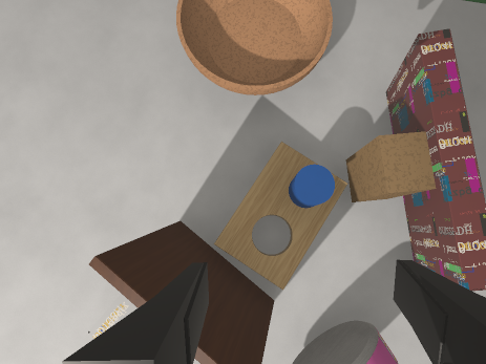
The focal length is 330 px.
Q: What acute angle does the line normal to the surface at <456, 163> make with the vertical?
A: 10°
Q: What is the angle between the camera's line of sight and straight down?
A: 8°
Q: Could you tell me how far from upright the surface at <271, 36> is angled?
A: 90°
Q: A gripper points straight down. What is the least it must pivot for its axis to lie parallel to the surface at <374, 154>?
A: 0°
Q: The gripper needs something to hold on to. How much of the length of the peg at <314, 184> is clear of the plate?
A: 0.05 m
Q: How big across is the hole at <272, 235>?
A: 0.04 m
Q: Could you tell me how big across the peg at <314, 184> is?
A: 0.03 m
